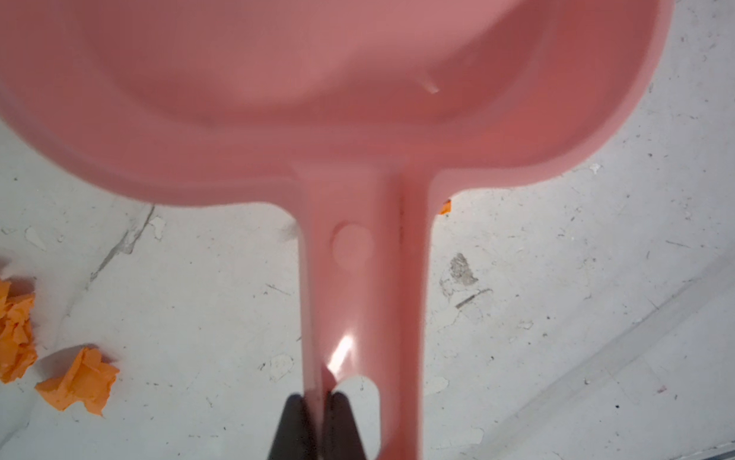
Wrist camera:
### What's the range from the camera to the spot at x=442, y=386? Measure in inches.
Its depth is about 9.3 inches.

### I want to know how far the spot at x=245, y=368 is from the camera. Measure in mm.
212 millimetres.

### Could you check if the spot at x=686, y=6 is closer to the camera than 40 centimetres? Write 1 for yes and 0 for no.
1

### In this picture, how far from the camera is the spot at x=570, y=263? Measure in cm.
It's 20.6 centimetres away.

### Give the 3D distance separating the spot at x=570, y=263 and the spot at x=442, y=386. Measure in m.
Close to 0.091 metres.

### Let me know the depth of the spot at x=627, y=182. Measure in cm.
Roughly 18.8 centimetres.

